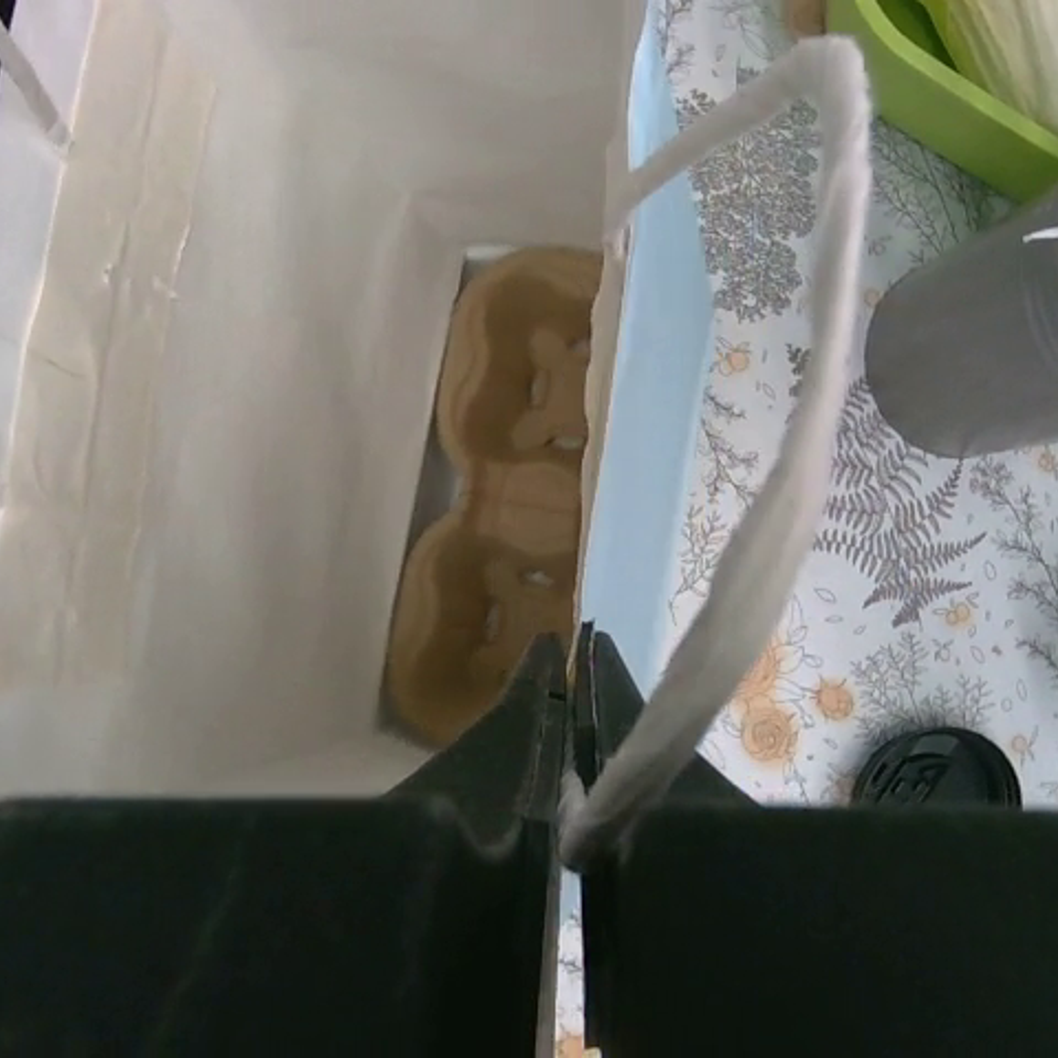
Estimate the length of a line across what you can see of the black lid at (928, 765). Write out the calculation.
Real size ≈ 7.8 cm
Endpoints: (865, 765), (1013, 767)
Size in pixels = √((1013 - 865)² + (767 - 765)²) = 148 px
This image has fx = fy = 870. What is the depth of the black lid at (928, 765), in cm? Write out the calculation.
Distance from the camera = focal length · real size / size in pixels = 870 · 7.8 / 148 = 45.9 cm
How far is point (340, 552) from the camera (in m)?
0.344
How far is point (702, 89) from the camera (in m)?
0.441
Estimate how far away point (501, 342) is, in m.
0.371
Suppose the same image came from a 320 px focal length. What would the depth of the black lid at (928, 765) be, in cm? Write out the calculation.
Distance from the camera = focal length · real size / size in pixels = 320 · 7.8 / 148 = 16.9 cm
